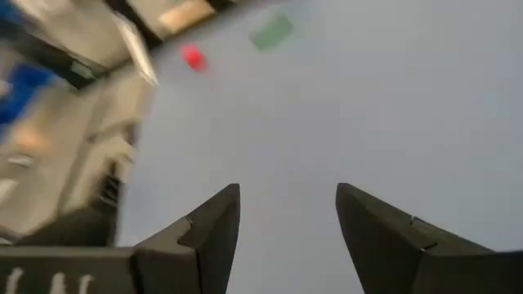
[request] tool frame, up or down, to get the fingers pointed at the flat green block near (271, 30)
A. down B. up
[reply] B
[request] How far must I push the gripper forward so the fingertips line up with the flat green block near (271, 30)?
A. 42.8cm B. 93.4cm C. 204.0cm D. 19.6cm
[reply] A
